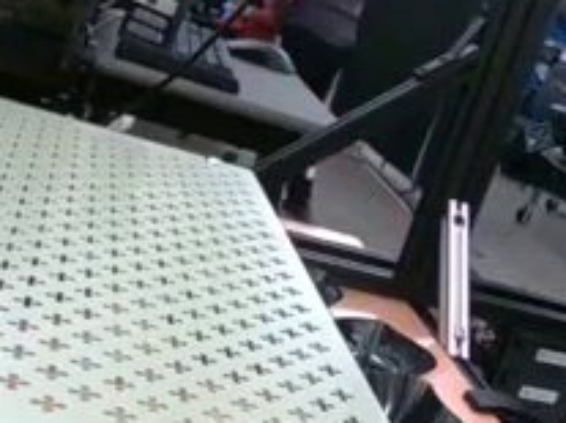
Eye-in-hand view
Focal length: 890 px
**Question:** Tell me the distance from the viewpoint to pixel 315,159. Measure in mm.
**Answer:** 800 millimetres, roughly.

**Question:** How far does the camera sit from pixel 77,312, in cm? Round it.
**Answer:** The camera is 26 centimetres from pixel 77,312.

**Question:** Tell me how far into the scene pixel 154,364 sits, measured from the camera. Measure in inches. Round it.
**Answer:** I'd estimate 10 inches.

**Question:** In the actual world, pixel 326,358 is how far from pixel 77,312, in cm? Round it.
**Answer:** Close to 8 centimetres.

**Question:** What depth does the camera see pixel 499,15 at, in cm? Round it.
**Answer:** Depth: 79 centimetres.

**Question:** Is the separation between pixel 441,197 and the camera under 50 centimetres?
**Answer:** No.

